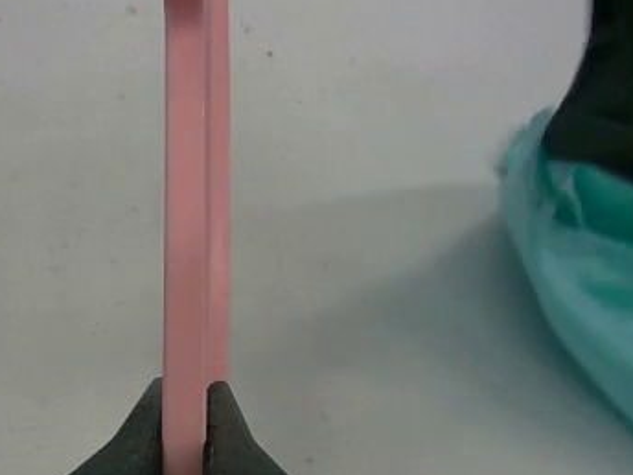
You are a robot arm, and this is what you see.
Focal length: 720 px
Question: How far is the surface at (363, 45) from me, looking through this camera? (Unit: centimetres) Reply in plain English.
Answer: Looking through the camera, the surface at (363, 45) is about 61.4 cm away.

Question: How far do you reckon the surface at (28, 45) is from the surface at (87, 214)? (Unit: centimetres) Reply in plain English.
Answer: As the crow flies, the surface at (28, 45) to the surface at (87, 214) is 14.1 cm.

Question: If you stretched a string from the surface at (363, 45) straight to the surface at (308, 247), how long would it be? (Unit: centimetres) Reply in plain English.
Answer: The real-world distance between the surface at (363, 45) and the surface at (308, 247) is approximately 21.0 cm.

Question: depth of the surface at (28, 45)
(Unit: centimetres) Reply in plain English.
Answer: Along the camera's viewing axis, the surface at (28, 45) is 48.9 cm out.

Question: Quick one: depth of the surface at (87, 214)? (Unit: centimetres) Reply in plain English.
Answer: The camera depth at the surface at (87, 214) is 43.9 cm.

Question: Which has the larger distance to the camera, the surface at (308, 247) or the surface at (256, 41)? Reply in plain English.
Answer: Comparing the surface at (256, 41) and the surface at (308, 247), the more distant object is the surface at (256, 41).

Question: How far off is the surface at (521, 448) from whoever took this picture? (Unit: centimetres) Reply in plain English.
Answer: The distance from the camera to the surface at (521, 448) comes out to 47.1 cm.

